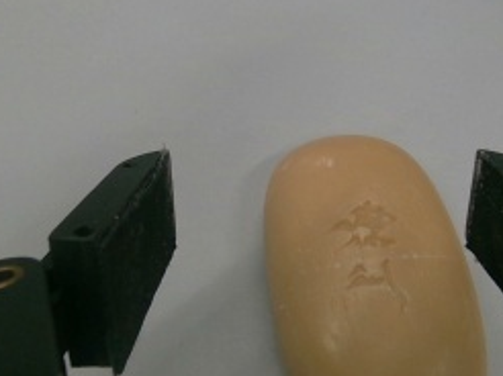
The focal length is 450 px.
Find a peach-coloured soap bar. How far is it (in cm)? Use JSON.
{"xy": [377, 317], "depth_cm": 11.3}
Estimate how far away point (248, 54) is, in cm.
19.4
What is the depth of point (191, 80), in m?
0.186
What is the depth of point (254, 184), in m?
0.160
